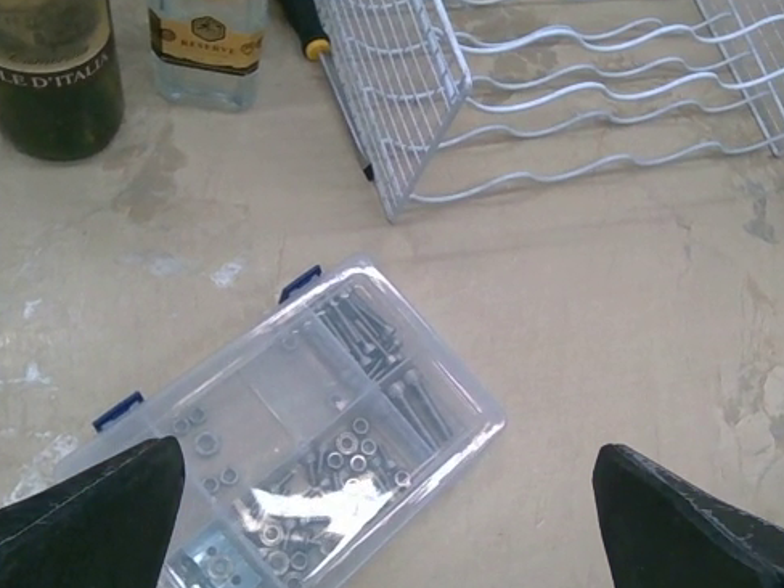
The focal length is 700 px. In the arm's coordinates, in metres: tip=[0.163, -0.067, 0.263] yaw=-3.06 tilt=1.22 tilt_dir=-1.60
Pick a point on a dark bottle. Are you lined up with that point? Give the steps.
Dark bottle: at (28, 2)
Going straight down, the gripper lands at: (274, 542)
Gap right in the picture ≈ -0.134 m
Gap up in the picture ≈ 0.209 m
Picture right, in the arm's axes = (cos(yaw), sin(yaw)) = (cos(-3.06), sin(-3.06)) = (-0.997, -0.082)
Picture up, in the arm's axes = (-sin(yaw), cos(yaw)) = (0.082, -0.997)
Move = gap right × picture right + gap up × picture up = -0.134 × (-0.997, -0.082) + 0.209 × (0.082, -0.997) = (0.151, -0.197) m
Target = tip + move = (0.163, -0.067) + (0.151, -0.197) = (0.314, -0.264) m
Distance to move = √(0.151² + (-0.197)²) = 0.248 m
Lined up (within 0.02 m)? 0.248 ≥ 0.02, so no
